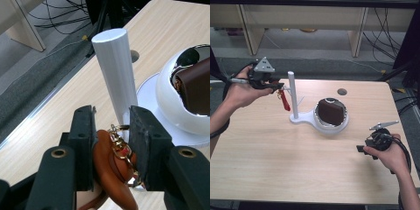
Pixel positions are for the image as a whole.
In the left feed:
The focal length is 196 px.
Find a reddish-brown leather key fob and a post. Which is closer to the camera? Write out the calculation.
Reddish-brown leather key fob: at (112, 173), depth ≈ 8.5 cm
Post: at (116, 77), depth ≈ 12.0 cm
Compare the depths: 8.5 < 12.0
Closer: reddish-brown leather key fob
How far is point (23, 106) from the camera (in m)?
1.405
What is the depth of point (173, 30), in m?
0.484
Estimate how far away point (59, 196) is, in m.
0.051
